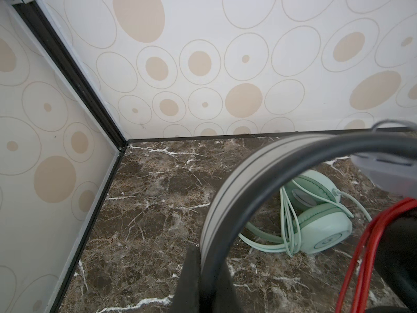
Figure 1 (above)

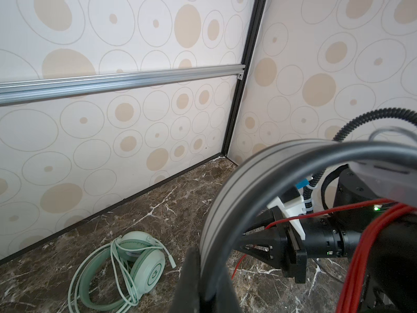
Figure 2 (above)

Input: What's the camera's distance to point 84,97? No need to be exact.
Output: 44 cm.
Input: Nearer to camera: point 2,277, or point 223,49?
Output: Point 2,277.
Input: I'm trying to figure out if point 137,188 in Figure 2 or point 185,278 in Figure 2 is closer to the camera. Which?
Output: Point 185,278 in Figure 2.
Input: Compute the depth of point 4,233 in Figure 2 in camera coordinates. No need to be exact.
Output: 46 cm.
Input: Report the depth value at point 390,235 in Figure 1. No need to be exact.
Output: 12 cm.
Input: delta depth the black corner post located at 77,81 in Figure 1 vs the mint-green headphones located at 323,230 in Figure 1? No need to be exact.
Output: 15 cm.
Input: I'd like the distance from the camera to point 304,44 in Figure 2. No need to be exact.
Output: 62 cm.
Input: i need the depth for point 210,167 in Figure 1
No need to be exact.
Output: 50 cm.
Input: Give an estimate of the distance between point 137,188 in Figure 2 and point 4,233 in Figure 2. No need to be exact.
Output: 38 cm.
